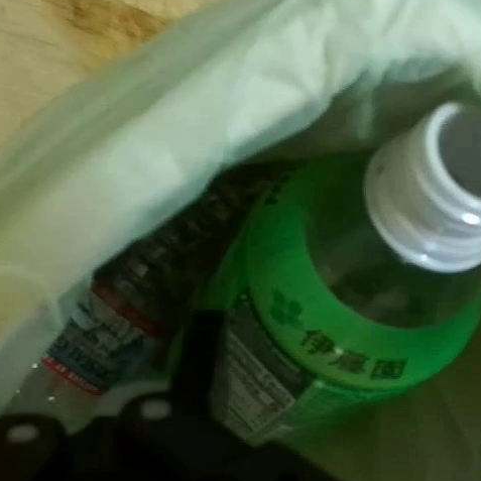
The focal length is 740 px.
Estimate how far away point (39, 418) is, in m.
0.110
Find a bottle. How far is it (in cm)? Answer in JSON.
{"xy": [347, 283], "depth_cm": 16.7}
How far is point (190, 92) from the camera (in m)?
0.130
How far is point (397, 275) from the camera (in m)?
0.160
